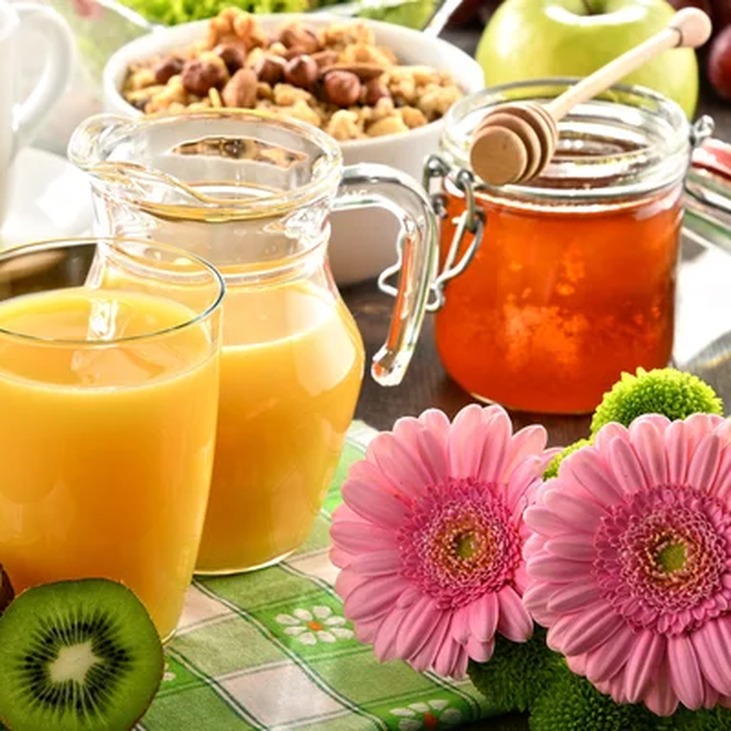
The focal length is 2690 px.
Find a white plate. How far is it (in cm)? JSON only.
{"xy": [30, 200], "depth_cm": 116.4}
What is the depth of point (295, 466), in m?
0.87
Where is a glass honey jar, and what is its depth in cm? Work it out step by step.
Position in the image: (561, 251)
Opposite edges: (503, 404), (624, 86)
Span in the image = sqrt((624 - 503)**2 + (404 - 86)**2) = 340 px
Actual span ~ 12.3 cm
Depth = focal length * actual span / span in the image = 2690 * 12.3 / 340 = 97.3 cm
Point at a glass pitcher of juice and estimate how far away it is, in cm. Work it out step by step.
Position in the image: (267, 298)
Opposite edges: (223, 112), (304, 540)
Span in the image = sqrt((304 - 223)**2 + (540 - 112)**2) = 436 px
Actual span ~ 14.0 cm
Depth = focal length * actual span / span in the image = 2690 * 14.0 / 436 = 86.4 cm
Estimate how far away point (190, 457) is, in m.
0.82
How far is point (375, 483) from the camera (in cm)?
79.9
